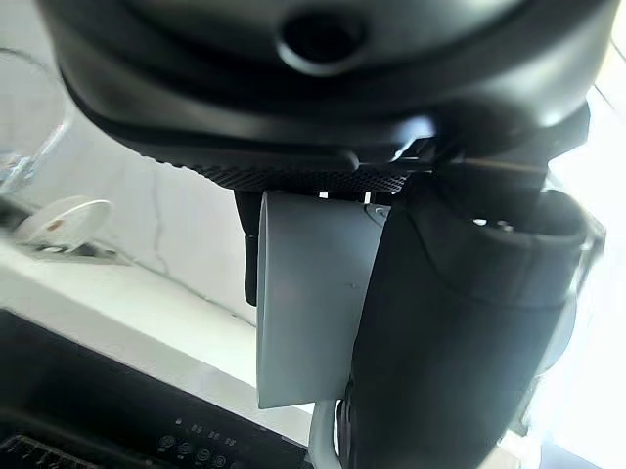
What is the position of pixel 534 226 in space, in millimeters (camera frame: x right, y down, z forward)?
(42, -4, 61)

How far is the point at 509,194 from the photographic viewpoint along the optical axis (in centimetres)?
6.1

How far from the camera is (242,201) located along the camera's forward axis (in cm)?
12.1

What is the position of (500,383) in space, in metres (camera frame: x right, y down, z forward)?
(0.038, 0.030, 0.066)

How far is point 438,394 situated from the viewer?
0.230 ft

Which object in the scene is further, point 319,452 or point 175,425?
point 175,425

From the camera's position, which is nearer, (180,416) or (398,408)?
(398,408)

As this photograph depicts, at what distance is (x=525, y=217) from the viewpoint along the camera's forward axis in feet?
0.200

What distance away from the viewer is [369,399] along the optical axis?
8.5 cm

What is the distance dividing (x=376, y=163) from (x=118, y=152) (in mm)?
956

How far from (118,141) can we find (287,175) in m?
0.040

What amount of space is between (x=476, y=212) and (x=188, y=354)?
393mm

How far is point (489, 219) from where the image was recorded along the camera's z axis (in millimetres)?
62

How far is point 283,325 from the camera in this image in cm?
9.6

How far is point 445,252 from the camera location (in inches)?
2.45

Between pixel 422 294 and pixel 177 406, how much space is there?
1.393 ft

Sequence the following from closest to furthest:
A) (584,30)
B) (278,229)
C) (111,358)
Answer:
(584,30) → (278,229) → (111,358)
